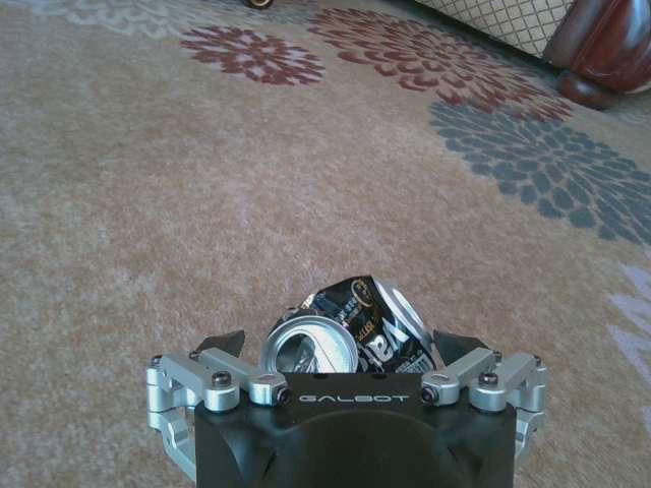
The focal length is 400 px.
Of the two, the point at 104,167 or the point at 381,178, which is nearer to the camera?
the point at 104,167

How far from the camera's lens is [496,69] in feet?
2.695

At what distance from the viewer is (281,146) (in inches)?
15.82

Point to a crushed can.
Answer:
(351,324)

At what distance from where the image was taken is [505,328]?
0.289 meters

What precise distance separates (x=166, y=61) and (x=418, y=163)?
33.2 centimetres

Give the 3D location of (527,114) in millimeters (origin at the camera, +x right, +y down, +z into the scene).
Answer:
(344, -222, 655)

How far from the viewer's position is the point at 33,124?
0.335 m

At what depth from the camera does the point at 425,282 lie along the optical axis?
12.03 inches

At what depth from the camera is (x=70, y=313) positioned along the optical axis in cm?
22.2

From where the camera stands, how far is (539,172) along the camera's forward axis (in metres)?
0.498

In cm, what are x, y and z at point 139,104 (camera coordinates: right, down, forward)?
(-18.3, -14.6, 40.0)

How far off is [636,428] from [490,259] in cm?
15.0

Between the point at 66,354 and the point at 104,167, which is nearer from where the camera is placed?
the point at 66,354

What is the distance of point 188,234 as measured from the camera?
28.7 cm

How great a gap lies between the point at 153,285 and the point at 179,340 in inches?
1.75

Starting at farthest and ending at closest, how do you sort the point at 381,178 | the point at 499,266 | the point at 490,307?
the point at 381,178 > the point at 499,266 > the point at 490,307

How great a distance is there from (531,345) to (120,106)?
1.381ft
